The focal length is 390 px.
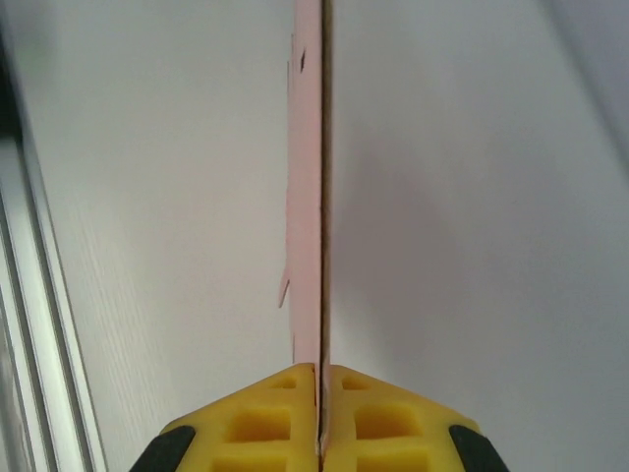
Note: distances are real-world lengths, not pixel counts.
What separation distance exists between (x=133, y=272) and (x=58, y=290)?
7.6cm

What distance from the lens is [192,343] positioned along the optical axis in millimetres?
400

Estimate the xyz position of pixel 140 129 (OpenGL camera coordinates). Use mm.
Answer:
(-204, 123, -442)

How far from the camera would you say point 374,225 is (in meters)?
0.452

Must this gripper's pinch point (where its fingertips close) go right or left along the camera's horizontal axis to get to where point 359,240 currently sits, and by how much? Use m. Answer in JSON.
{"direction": "right", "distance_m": 0.049}

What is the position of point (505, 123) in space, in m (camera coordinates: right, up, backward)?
(0.251, 0.149, -0.506)

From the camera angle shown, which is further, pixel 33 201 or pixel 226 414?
pixel 33 201

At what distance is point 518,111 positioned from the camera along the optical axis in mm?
512

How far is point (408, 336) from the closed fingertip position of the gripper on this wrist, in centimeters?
36.0

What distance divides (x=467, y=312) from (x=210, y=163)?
343 mm

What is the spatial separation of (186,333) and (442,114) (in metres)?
0.409

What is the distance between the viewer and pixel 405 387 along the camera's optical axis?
1.369 feet

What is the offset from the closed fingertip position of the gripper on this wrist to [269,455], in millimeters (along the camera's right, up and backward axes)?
(-8, 2, 36)

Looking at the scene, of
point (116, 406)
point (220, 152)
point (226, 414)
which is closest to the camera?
point (226, 414)

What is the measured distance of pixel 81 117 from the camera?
0.437 meters

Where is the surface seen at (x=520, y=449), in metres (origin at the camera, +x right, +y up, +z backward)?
(0.224, -0.235, -0.417)

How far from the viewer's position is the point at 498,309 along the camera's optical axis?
1.474ft

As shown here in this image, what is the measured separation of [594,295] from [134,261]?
1.780ft

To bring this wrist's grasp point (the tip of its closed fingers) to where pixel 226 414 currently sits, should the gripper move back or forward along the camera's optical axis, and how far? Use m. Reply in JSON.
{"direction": "back", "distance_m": 0.026}

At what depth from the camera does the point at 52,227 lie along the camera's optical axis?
41.0 cm

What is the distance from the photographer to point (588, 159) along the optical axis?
0.510 m

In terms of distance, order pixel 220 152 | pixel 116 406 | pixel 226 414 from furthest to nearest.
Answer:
pixel 220 152 → pixel 116 406 → pixel 226 414

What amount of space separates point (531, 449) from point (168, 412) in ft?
1.285

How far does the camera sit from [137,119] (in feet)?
1.458

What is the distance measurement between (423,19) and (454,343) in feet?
1.415

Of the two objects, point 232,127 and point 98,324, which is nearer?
point 98,324

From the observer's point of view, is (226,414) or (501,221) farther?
(501,221)
